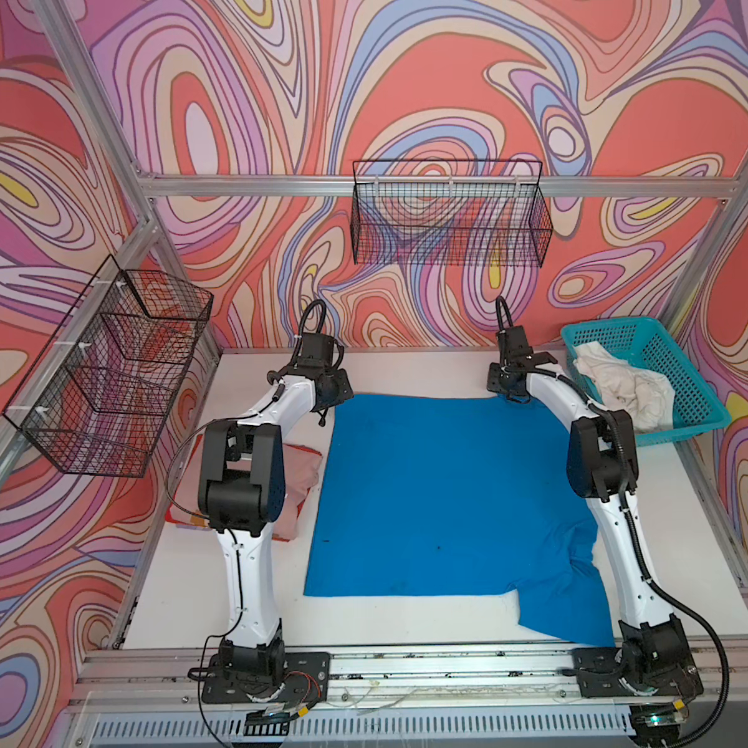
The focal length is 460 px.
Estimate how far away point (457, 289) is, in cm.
115.3
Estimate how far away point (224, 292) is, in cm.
113.6
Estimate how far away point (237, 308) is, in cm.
117.7
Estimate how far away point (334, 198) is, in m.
0.976
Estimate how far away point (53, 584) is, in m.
0.707
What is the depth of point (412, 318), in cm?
121.9
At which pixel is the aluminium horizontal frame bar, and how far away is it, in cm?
(351, 186), 89.3 cm
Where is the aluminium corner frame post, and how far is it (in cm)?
(174, 253), 103.0 cm
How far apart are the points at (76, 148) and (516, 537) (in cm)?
105.1
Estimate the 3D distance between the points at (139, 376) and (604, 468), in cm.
90.4
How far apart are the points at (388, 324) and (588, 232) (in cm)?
53.4
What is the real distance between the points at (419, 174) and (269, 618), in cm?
85.0
